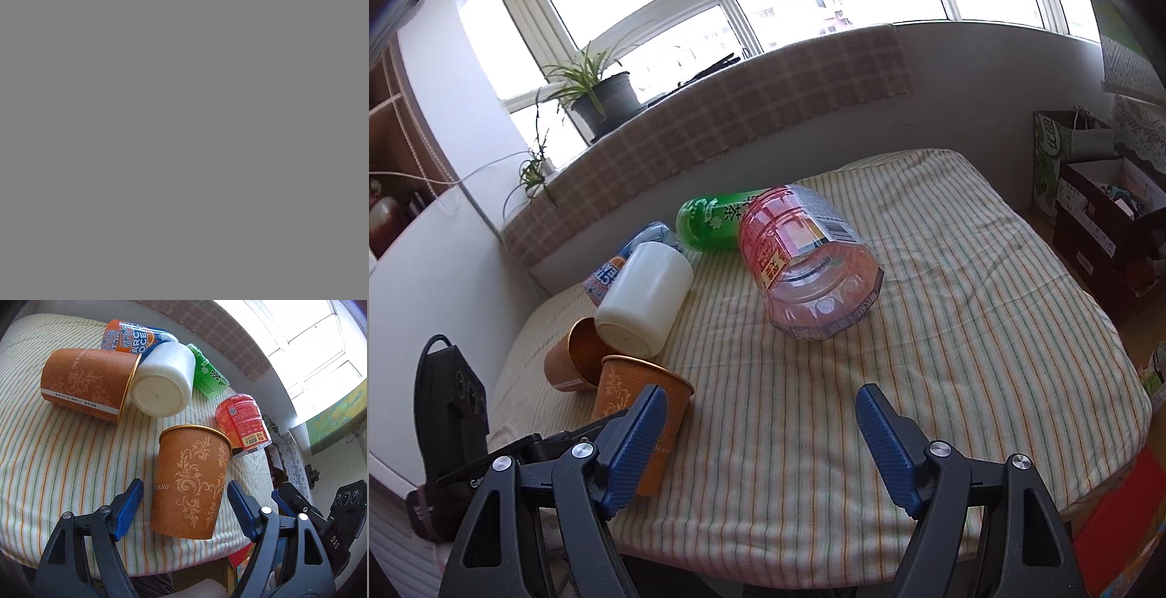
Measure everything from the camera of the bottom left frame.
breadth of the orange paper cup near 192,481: 54 millimeters
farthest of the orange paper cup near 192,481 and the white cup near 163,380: the white cup
